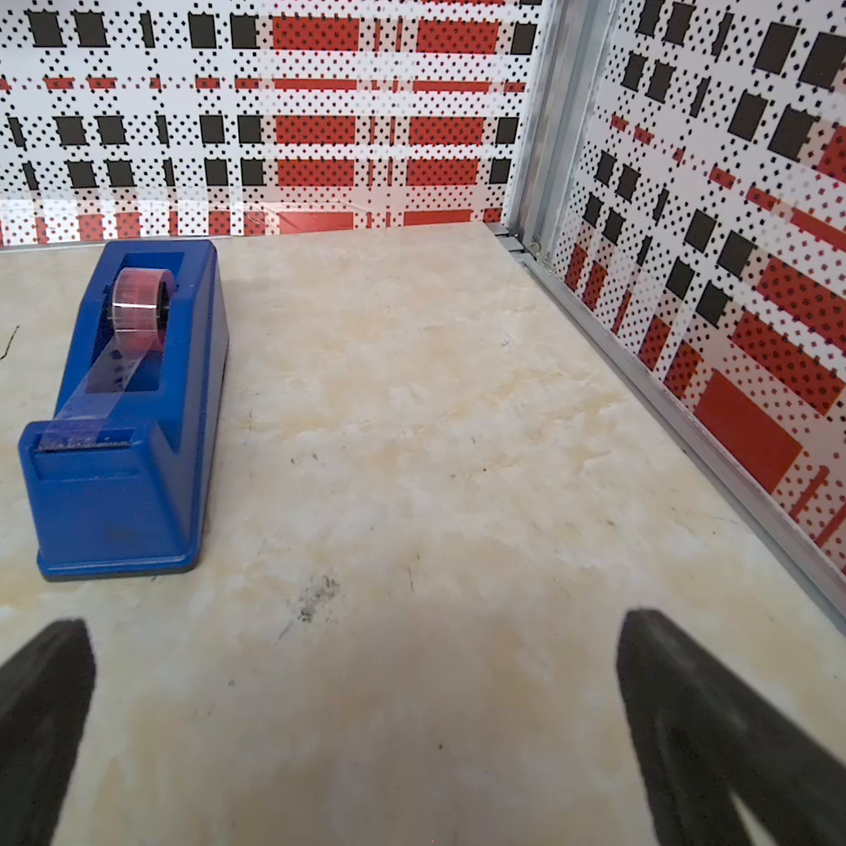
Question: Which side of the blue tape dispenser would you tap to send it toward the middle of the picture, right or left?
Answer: left

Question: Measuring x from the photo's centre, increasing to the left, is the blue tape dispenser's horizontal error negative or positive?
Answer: positive

